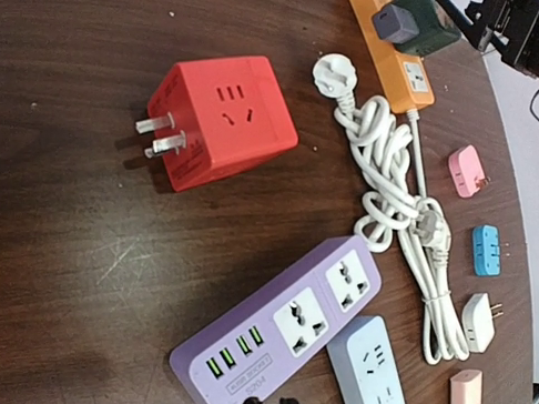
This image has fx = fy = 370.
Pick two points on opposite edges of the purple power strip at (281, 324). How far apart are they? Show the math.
Actual size ≈ 5.4 cm
Edge pixels: (258, 291), (307, 360)
Apparent size = √((307 - 258)² + (360 - 291)²) = 85 px
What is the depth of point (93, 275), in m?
0.19
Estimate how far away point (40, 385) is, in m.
0.16
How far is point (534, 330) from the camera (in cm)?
59.1
